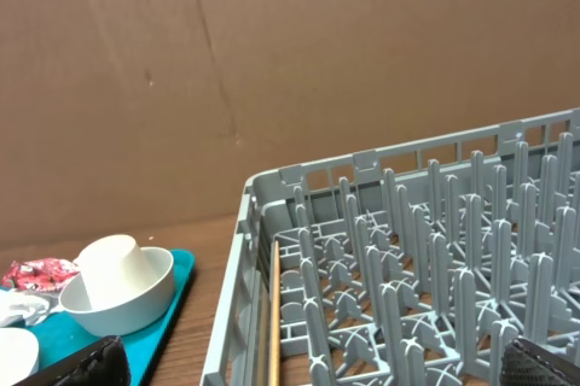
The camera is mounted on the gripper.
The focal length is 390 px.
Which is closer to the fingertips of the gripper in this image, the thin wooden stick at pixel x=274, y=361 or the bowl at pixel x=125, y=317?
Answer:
thin wooden stick
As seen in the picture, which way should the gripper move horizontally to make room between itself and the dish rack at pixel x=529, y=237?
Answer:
left
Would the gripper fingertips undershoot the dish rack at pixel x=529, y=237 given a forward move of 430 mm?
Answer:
No.
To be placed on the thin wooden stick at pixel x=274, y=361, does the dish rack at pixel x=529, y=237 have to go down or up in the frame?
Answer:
down
